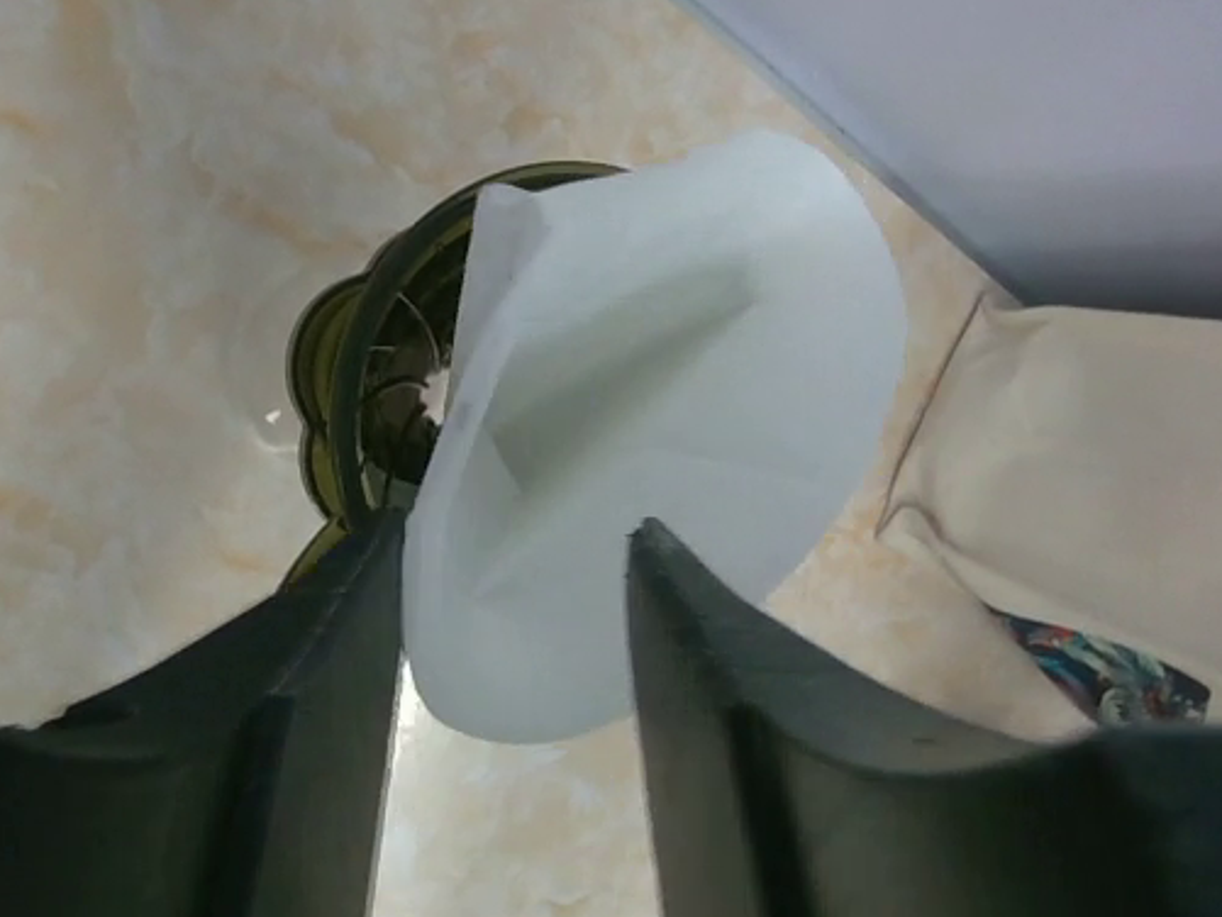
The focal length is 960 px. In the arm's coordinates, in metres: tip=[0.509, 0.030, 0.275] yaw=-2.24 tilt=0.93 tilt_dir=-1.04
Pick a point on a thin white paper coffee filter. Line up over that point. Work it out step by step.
Thin white paper coffee filter: at (679, 332)
Where the gripper would land: (457, 523)
Error right in the picture ≈ 0.053 m
Error up in the picture ≈ 0.035 m
Picture right, in the arm's axes = (cos(yaw), sin(yaw)) = (cos(-2.24), sin(-2.24)) = (-0.620, -0.784)
Picture up, in the arm's axes = (-sin(yaw), cos(yaw)) = (0.784, -0.620)
Move = error right × picture right + error up × picture up = 0.053 × (-0.620, -0.784) + 0.035 × (0.784, -0.620) = (-0.005, -0.063) m
Target = tip + move = (0.509, 0.030) + (-0.005, -0.063) = (0.504, -0.033) m
Distance to move = √((-0.005)² + (-0.063)²) = 0.063 m
Already lined up (within 0.02 m)? 0.063 ≥ 0.02, so no
